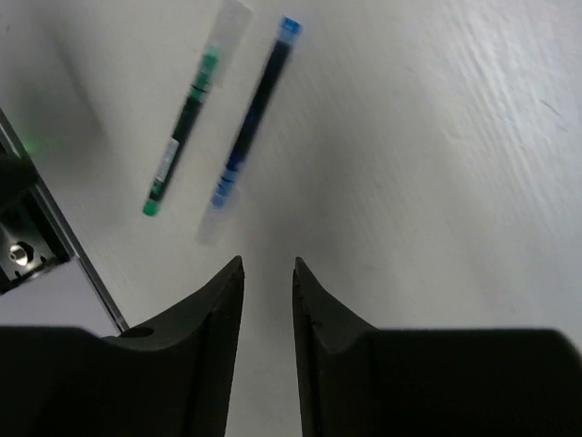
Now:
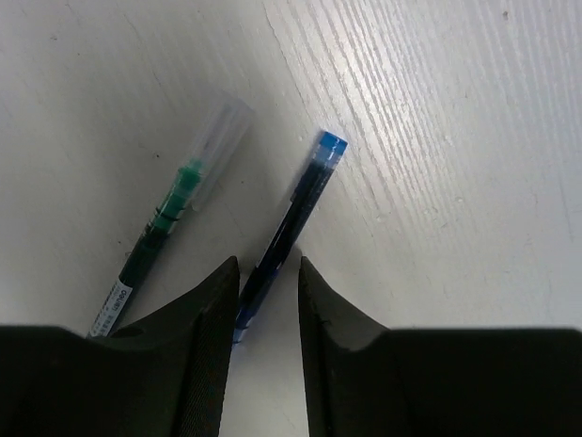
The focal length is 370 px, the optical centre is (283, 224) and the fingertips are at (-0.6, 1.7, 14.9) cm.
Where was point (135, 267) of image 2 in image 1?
[181, 128]
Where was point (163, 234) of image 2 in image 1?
[196, 102]
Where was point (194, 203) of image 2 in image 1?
[215, 80]
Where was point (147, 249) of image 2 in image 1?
[187, 113]
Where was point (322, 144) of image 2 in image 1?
[283, 27]
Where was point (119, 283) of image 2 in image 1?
[171, 138]
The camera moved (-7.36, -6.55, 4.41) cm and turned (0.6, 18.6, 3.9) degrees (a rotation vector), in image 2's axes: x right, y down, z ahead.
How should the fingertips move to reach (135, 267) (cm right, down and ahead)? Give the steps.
In image 1: (181, 128)
Lens distortion: small
Corrected for the turn = (181, 128) rotated by (-0.6, -18.6, -3.9) degrees = (26, 129)
Parallax in y = 129 - 267 = -138 px
Pixels from centre = 129 - 224 = -95 px
Depth = (focal length × move down - pixels from centre × move ahead) / parallax = (370 × (-6.55) - (-95) × 4.41) / (-138) = (-2423.5 - (-418.95)) / (-138) = -2004.55 / (-138) = 14.5 cm
Right of the camera = (x - centre x) × depth / focal length = (135 - 283) × 14.5 / 370 = -5.8 cm
Down from the camera = (y - centre y) × depth / focal length = (267 - 224) × 14.5 / 370 = 1.7 cm
From the fingertips = (right, down, depth) - fingertips = (-5.8, 1.7, 14.5) - (-0.6, 1.7, 14.9) = (-5.2, 0.0, -0.4) cm
Would the fingertips close on that exact spot? no
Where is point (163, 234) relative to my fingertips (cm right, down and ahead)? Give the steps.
In image 1: (196, 102)
Lens distortion: small
Corrected for the turn = (196, 102) rotated by (-0.6, -18.6, -3.9) degrees = (44, 100)
Parallax in y = 100 - 234 = -134 px
Pixels from centre = 100 - 224 = -124 px
Depth = (focal length × move down - pixels from centre × move ahead) / parallax = (370 × (-6.55) - (-124) × 4.41) / (-134) = (-2423.5 - (-546.84)) / (-134) = -1876.66 / (-134) = 14.0 cm
Right of the camera = (x - centre x) × depth / focal length = (163 - 283) × 14.0 / 370 = -4.5 cm
Down from the camera = (y - centre y) × depth / focal length = (234 - 224) × 14.0 / 370 = 0.4 cm
From the fingertips = (right, down, depth) - fingertips = (-4.5, 0.4, 14.0) - (-0.6, 1.7, 14.9) = (-3.9, -1.3, -0.9) cm
Would the fingertips close on that exact spot? maybe
